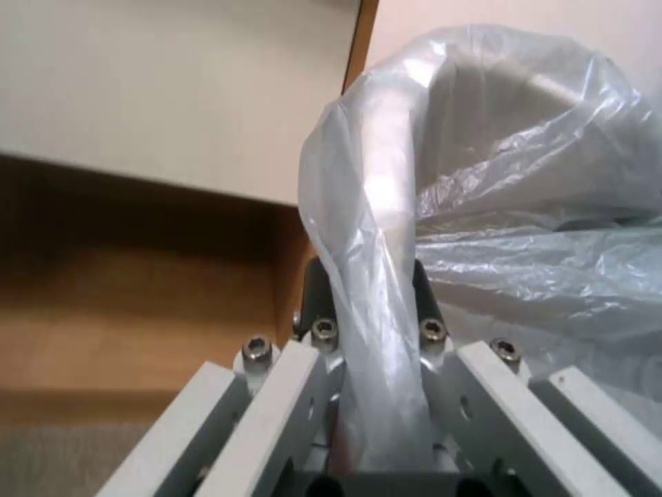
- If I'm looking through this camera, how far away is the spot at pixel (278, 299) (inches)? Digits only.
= 19.3
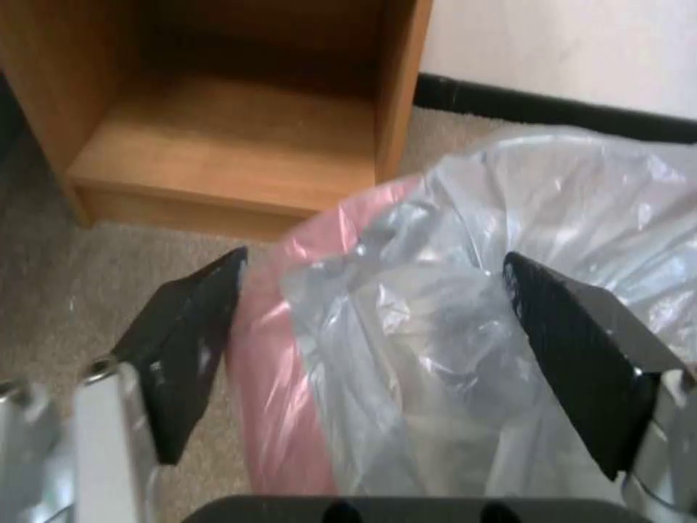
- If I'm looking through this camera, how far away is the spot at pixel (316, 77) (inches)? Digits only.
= 22.1
